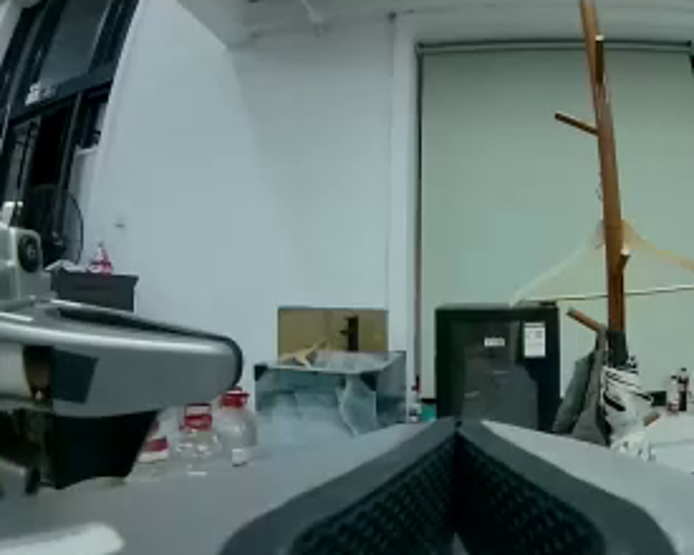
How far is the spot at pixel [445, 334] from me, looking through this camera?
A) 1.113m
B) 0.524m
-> A
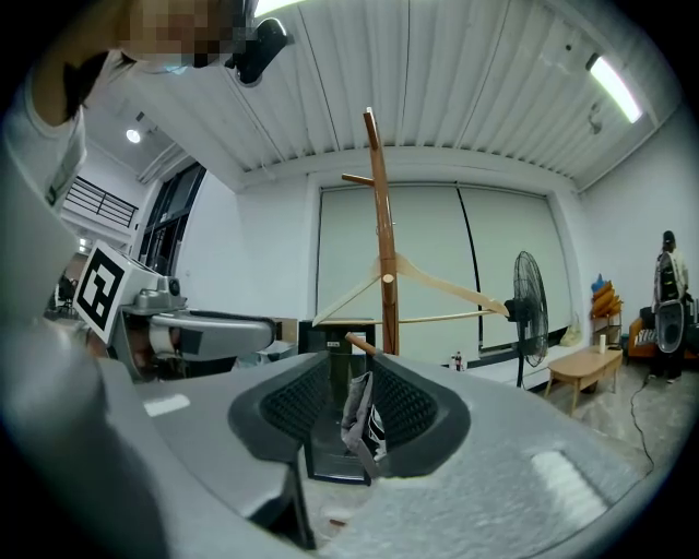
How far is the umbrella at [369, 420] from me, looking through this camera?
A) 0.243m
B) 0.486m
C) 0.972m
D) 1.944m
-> A
